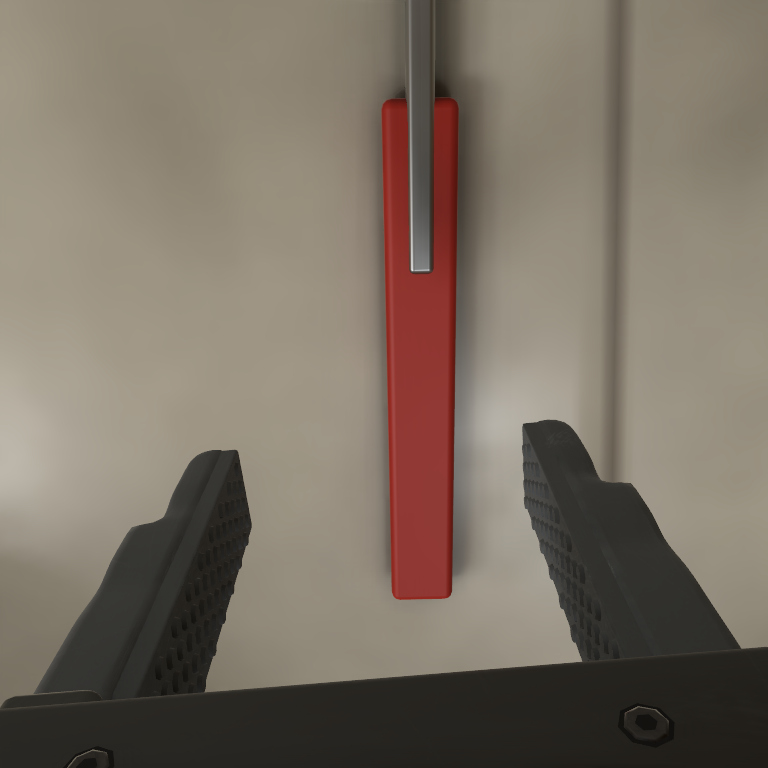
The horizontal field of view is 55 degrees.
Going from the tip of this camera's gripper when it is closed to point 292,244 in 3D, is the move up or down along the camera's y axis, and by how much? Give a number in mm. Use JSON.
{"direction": "up", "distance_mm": 64}

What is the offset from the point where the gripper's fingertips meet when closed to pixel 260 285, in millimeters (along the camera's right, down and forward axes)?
(-39, -52, 73)

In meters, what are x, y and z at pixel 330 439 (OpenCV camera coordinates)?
(-0.019, 0.019, 0.255)

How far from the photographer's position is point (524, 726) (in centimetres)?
6.7

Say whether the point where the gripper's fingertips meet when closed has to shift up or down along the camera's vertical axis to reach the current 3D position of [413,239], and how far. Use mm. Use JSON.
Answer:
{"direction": "up", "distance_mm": 63}

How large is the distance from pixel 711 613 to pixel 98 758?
0.246 ft

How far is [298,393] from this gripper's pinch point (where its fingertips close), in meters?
0.093

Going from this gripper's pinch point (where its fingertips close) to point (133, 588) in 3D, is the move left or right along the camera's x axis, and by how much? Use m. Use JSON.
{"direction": "left", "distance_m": 0.039}

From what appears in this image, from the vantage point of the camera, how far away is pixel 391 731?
67 mm

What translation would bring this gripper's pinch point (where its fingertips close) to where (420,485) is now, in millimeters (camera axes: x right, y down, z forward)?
(12, 14, 86)

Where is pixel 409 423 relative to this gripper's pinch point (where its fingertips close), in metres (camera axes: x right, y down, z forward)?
(0.008, -0.007, 0.078)

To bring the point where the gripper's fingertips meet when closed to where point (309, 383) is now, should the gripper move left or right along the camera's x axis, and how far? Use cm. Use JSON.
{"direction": "left", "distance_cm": 2.5}

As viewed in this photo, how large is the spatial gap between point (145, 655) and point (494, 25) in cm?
18.8

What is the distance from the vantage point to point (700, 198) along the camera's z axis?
22.7 centimetres

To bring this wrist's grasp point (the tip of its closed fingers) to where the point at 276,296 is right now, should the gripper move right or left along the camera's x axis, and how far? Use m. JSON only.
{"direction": "left", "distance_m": 0.034}

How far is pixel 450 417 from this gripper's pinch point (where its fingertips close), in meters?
0.081

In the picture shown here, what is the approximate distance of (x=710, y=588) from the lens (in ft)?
0.917

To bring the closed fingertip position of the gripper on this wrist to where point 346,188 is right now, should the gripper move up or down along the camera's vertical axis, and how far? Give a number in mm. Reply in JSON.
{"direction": "up", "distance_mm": 80}

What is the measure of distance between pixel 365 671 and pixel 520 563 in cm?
7.7

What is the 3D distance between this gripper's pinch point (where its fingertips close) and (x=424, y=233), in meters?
0.085
